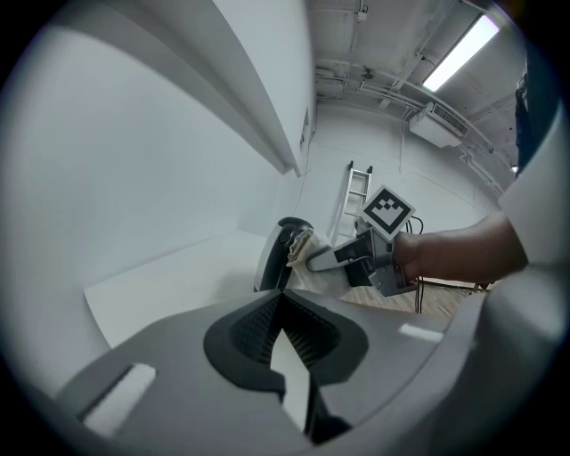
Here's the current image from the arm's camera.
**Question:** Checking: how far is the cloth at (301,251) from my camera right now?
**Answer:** Approximately 23.2 centimeters.

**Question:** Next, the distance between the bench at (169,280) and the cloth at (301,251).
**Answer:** Approximately 35.1 centimeters.

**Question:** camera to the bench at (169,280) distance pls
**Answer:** Approximately 28.0 centimeters.

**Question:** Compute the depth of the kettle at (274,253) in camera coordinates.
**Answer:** Approximately 22.5 centimeters.

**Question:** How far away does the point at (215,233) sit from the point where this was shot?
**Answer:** Approximately 64.3 centimeters.

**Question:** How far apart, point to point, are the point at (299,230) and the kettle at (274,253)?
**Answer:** Approximately 7.6 centimeters.

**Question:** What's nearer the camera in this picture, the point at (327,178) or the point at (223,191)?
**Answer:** The point at (223,191).

